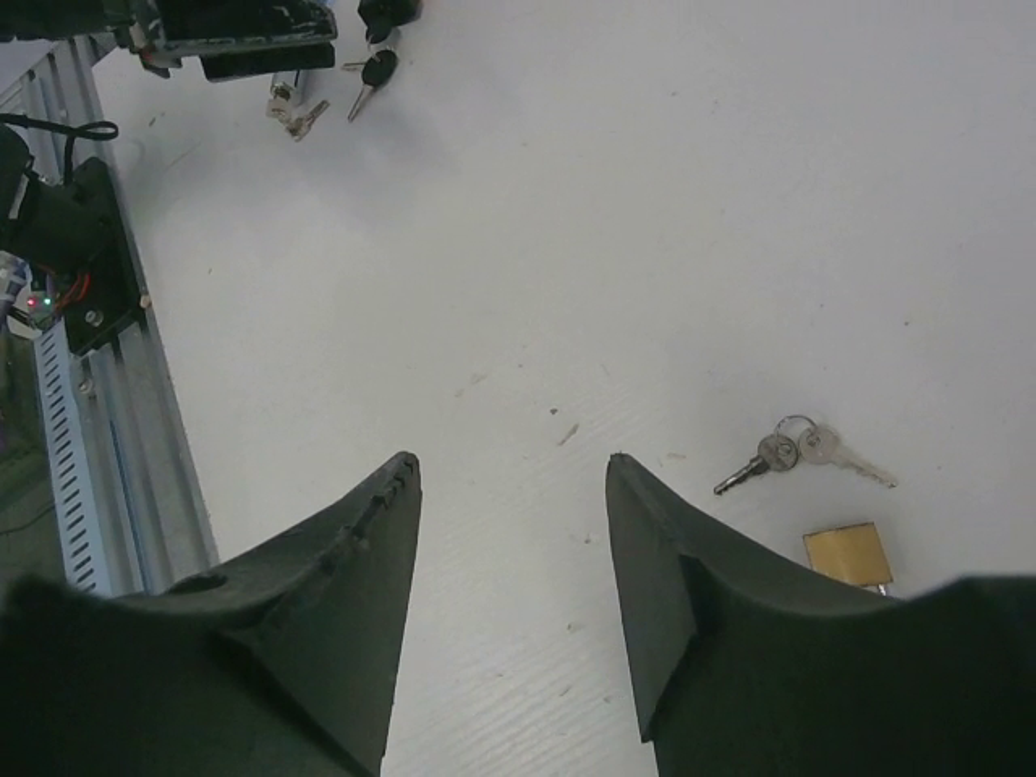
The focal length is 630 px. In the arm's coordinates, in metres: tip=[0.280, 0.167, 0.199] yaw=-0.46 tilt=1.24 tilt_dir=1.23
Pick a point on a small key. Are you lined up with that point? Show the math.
Small key: at (779, 454)
Going straight down, the gripper lands at: (642, 543)
Gap right in the picture ≈ 0.069 m
Gap up in the picture ≈ 0.039 m
Picture right, in the arm's axes = (cos(yaw), sin(yaw)) = (cos(-0.46), sin(-0.46)) = (0.896, -0.444)
Picture up, in the arm's axes = (-sin(yaw), cos(yaw)) = (0.444, 0.896)
Move = gap right × picture right + gap up × picture up = 0.069 × (0.896, -0.444) + 0.039 × (0.444, 0.896) = (0.079, 0.004) m
Goal = tip + move = (0.280, 0.167) + (0.079, 0.004) = (0.359, 0.171) m
Distance to move = √(0.079² + 0.004²) = 0.079 m
Lined up (within 0.02 m)? 0.079 ≥ 0.02, so no
